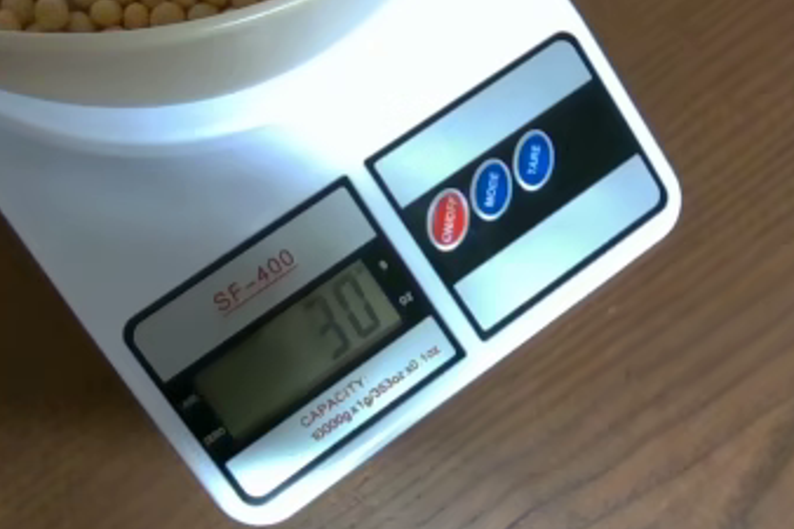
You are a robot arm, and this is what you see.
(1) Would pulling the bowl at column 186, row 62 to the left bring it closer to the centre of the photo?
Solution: no
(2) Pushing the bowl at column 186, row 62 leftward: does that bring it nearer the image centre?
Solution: no
